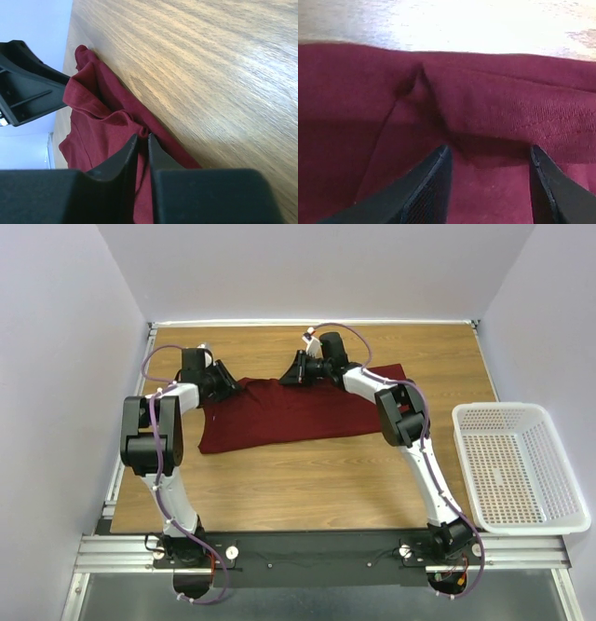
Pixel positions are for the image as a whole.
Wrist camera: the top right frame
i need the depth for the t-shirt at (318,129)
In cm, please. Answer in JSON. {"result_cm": 13.7}
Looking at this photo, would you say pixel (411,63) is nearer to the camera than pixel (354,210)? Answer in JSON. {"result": false}
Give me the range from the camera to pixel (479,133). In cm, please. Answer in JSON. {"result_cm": 15.1}
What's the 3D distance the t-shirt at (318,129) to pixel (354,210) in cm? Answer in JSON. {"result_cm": 5.5}
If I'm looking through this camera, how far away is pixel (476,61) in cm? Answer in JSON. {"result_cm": 16.5}
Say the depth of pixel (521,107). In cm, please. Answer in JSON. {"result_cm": 14.5}
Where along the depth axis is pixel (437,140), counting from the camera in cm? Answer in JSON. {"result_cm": 15.8}
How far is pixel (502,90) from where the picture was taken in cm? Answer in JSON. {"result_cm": 14.4}
